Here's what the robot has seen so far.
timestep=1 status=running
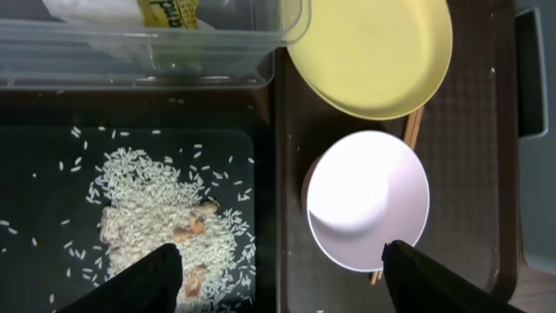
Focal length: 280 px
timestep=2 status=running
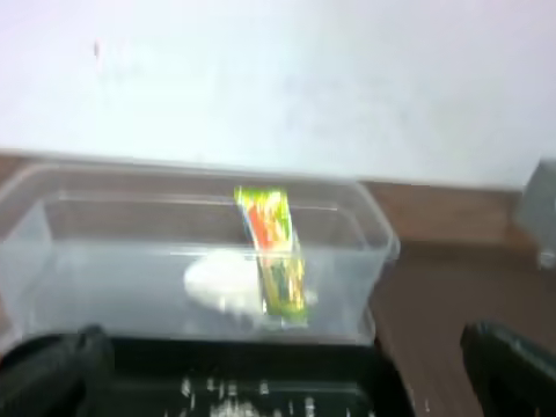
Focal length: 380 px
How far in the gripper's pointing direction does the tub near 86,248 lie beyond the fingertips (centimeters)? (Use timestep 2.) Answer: 14.5 centimeters
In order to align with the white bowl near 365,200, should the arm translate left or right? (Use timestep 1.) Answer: right
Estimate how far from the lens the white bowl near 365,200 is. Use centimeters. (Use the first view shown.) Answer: 28.7 centimeters
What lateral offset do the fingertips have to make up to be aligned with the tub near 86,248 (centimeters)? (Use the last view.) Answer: 13.4 centimeters to the left
